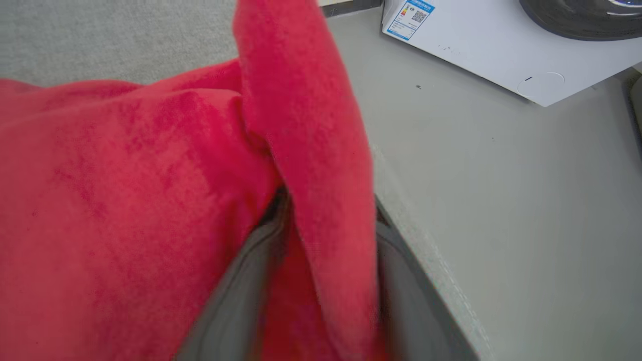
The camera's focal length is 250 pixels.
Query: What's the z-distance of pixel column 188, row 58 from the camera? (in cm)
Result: 12.8 centimetres
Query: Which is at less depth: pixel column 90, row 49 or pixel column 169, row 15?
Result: pixel column 90, row 49
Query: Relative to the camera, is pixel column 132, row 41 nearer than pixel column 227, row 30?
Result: yes
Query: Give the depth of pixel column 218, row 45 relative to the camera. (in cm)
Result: 13.8 centimetres
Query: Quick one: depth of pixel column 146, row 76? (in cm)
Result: 11.6 centimetres
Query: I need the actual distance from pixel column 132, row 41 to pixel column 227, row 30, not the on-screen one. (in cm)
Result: 5.0 centimetres
